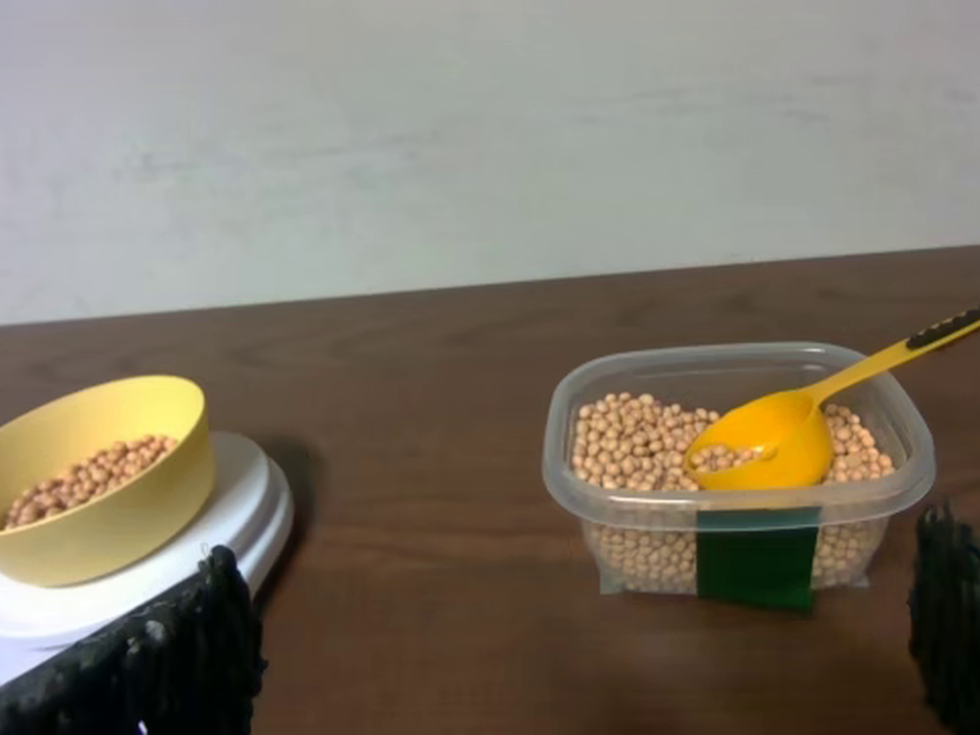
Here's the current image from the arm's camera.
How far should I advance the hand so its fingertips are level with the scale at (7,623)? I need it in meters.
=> 0.142
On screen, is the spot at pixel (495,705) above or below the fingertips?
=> Below
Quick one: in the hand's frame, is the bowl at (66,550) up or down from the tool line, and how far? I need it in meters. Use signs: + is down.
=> 0.115
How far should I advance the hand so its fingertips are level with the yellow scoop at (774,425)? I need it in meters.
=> 0.193
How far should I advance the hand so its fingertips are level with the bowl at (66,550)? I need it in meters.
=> 0.145
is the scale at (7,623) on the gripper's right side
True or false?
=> False
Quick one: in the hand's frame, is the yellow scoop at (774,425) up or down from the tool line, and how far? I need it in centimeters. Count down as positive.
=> 8.0
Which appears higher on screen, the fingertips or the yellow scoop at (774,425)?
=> The yellow scoop at (774,425)
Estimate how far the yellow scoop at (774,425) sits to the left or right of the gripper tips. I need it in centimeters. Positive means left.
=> -9.6
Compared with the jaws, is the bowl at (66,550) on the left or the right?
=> left
